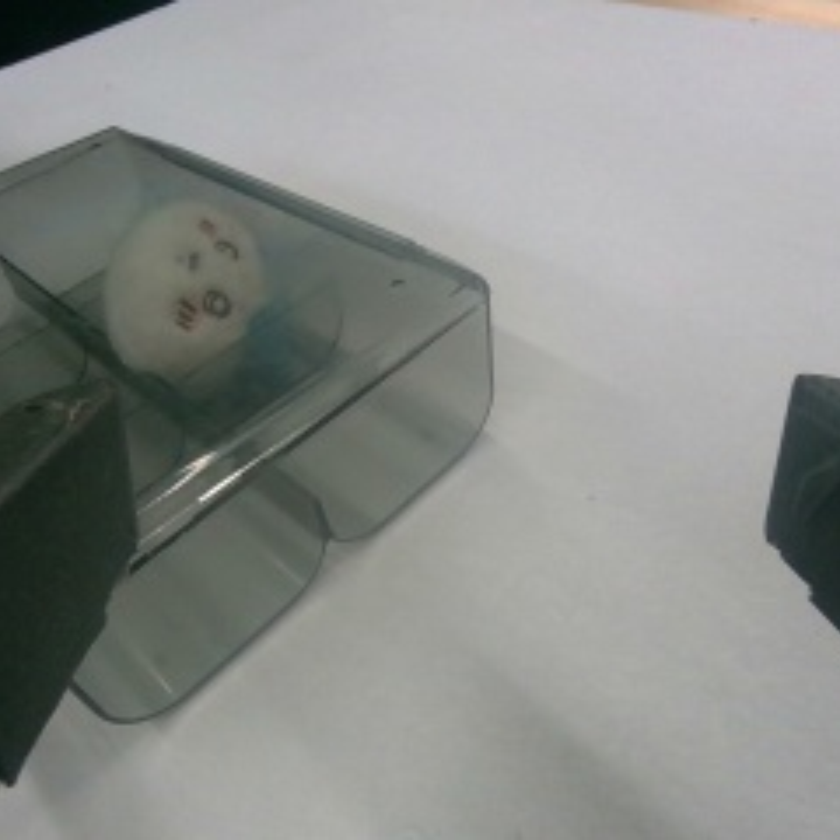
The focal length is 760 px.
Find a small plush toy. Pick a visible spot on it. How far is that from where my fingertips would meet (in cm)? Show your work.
Where the fingertips would meet: pixel (457, 464), depth ≈ 11.2 cm
Small plush toy: pixel (183, 274), depth ≈ 21.0 cm
Ahead = object depth - fingertip depth = 21.0 - 11.2 = 9.8 cm
Right of the fingertips ≈ -6.8 cm
Down from the fingertips ≈ -4.7 cm
Distance = √(ahead² + right² + down²) = √(9.8² + (-6.8)² + (-4.7)²) = 12.8 cm
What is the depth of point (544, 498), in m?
0.191
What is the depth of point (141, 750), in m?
0.157
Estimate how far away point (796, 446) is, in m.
0.087
